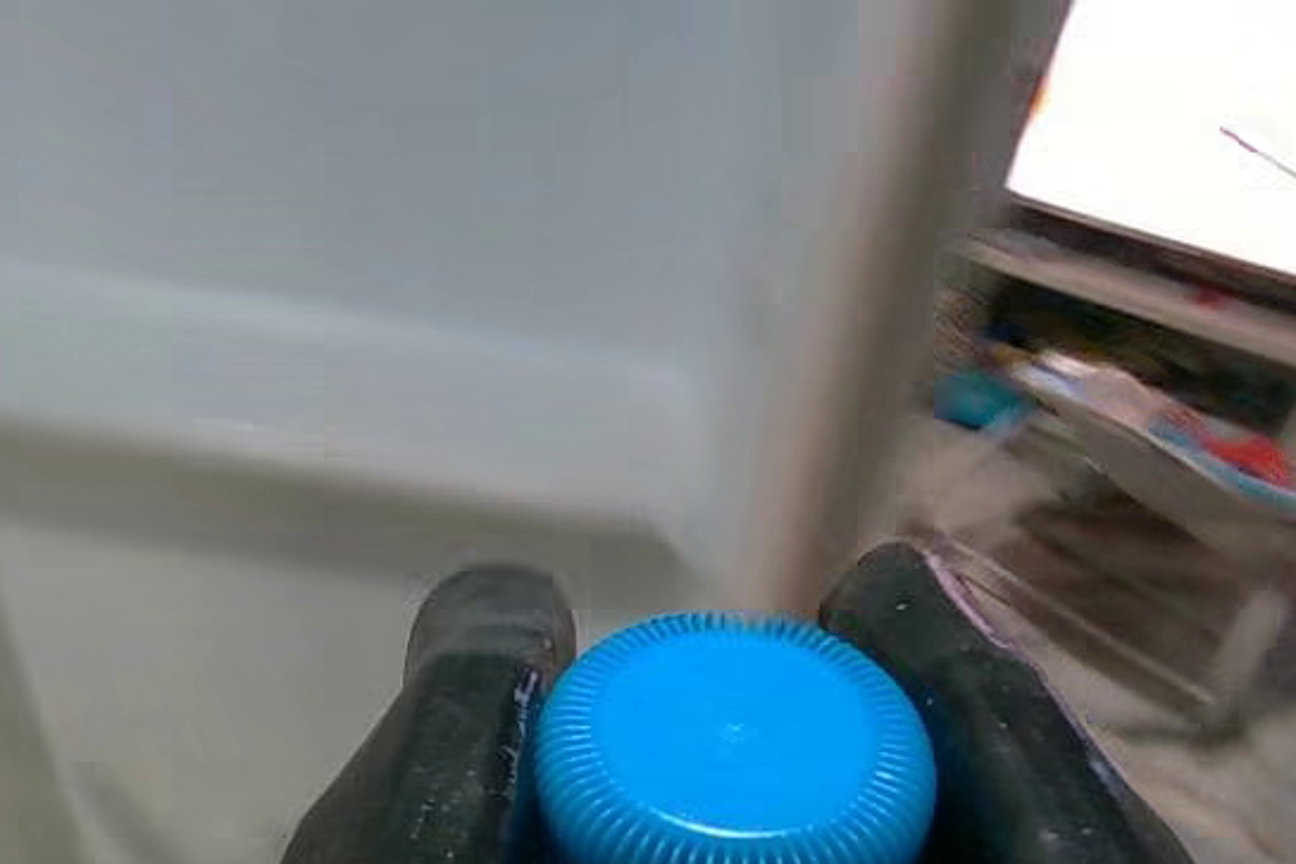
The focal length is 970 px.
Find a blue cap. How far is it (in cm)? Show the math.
Position in the image: (737, 774)
Opposite edges: (544, 817), (930, 817)
Apparent size = 930 − 544 = 386 px
Actual size ≈ 2.7 cm
Distance = focal length × actual size ÷ apparent size = 970 × 2.7 ÷ 386 = 6.8 cm
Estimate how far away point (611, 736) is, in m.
0.070
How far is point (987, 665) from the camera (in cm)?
7.4
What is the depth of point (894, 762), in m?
0.069
